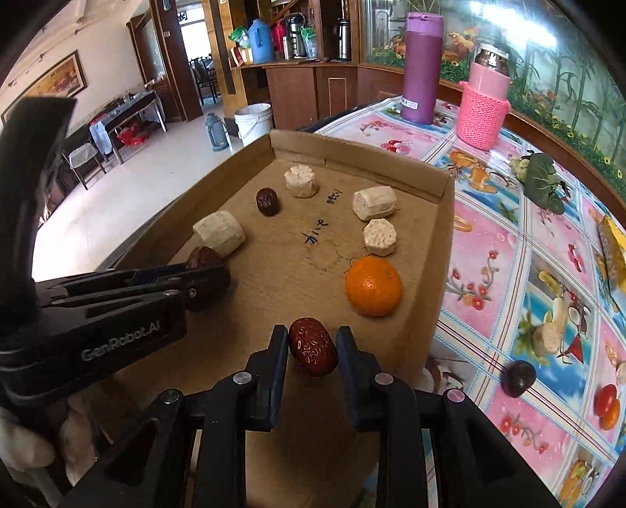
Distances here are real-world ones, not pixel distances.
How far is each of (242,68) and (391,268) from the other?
2.064 meters

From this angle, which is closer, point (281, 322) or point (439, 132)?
point (281, 322)

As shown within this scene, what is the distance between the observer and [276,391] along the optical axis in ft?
0.259

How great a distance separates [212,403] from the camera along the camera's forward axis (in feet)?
0.208

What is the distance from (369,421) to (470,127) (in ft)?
1.375

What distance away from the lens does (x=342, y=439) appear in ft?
0.351

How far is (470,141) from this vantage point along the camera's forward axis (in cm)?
28.7

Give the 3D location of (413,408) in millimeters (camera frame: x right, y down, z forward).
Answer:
(32, 43, 60)

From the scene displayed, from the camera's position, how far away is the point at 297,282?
165 mm

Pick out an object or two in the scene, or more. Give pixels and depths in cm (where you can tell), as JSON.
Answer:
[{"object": "smaller red date", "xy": [313, 346], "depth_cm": 11.2}, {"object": "orange", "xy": [374, 286], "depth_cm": 13.0}, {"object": "dark fruit", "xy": [518, 378]}]

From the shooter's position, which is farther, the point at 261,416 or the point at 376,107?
the point at 376,107

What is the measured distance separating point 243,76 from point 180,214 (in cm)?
198.2

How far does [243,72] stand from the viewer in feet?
4.543

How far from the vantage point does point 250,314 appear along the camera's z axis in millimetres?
153

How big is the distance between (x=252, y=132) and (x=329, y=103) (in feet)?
2.225

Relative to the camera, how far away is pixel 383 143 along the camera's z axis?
0.938 feet

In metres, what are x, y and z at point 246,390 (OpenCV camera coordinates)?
(-0.022, 0.042, 0.074)

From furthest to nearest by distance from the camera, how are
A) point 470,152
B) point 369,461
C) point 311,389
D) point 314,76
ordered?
point 314,76 → point 470,152 → point 311,389 → point 369,461
